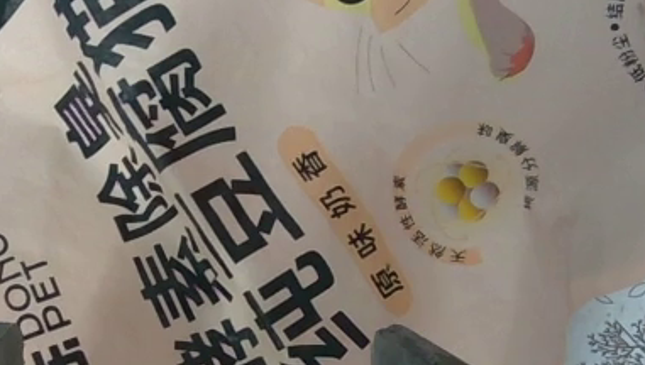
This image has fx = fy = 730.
### Compute the depth of the peach litter bag at pixel <322, 139> in camera coordinates. (in centimetres)
The depth at the peach litter bag at pixel <322, 139> is 19.3 centimeters.

### How far away from the viewer does the surface at <391, 58> sit? (in centimetres)
The depth of the surface at <391, 58> is 19.6 centimeters.

### The surface at <117, 176> is how far from the camera? (in centimetres)
In camera coordinates, the surface at <117, 176> has a depth of 19.7 centimeters.

